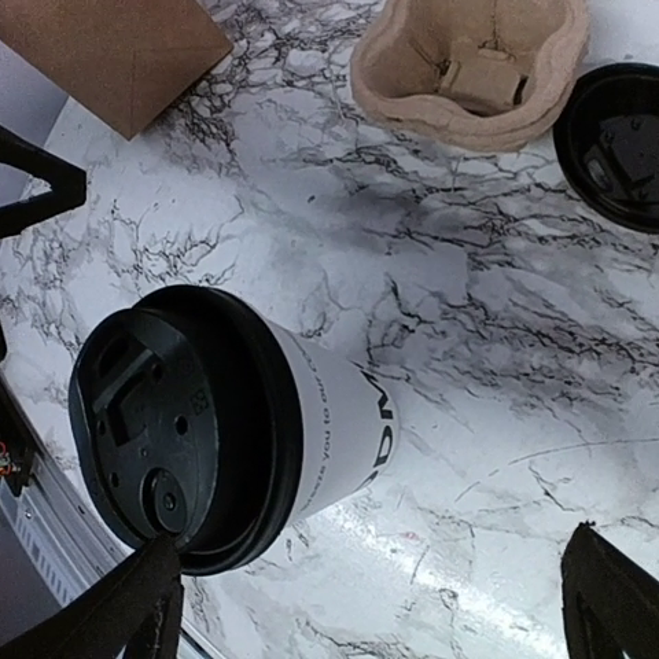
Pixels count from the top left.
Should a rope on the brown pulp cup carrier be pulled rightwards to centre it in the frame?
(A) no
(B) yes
A
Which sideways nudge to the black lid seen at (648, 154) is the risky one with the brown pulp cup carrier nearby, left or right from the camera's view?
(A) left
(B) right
A
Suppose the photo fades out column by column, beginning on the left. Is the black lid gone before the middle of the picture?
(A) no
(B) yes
A
